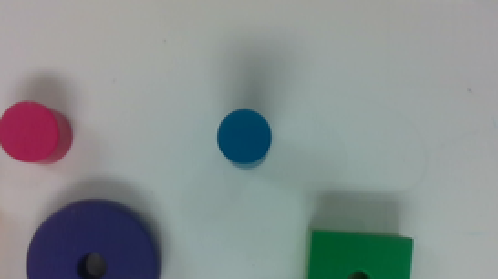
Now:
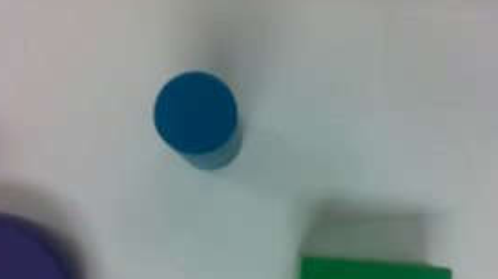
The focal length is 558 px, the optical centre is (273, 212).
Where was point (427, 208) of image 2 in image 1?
[400, 195]
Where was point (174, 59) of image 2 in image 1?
[221, 89]
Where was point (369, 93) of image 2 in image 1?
[359, 113]
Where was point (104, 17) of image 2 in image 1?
[172, 60]
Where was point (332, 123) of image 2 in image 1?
[333, 134]
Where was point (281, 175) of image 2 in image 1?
[297, 172]
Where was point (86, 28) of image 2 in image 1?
[159, 68]
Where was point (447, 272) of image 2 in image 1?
[410, 240]
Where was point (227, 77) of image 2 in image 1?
[258, 102]
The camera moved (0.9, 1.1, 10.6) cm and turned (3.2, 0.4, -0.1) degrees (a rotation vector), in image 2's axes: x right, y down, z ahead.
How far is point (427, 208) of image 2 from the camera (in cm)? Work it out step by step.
Same point in image 1: (400, 195)
Lens distortion: small
With the camera's turn undone = (400, 195) rotated by (-3.2, -0.4, 0.1) degrees = (396, 226)
Disparity in x = 396 - 427 = -31 px
Pixels from centre = 396 - 273 = 123 px
Depth = (focal length × move right - pixels from centre × move ahead) / disparity = (558 × 0.9 - 123 × 10.6) / (-31) = (502.2 - 1303.8) / (-31) = -801.6 / (-31) = 25.9 cm
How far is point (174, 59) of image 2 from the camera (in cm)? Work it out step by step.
Same point in image 1: (221, 89)
Lens distortion: small
With the camera's turn undone = (221, 89) rotated by (-3.2, -0.4, 0.1) degrees = (218, 121)
Disparity in y = 121 - 59 = 62 px
Pixels from centre = 121 - 212 = -91 px
Depth = (focal length × move down - pixels from centre × move ahead) / disparity = (558 × 1.1 - (-91) × 10.6) / 62 = (613.8 - (-964.6)) / 62 = 1578.4 / 62 = 25.5 cm
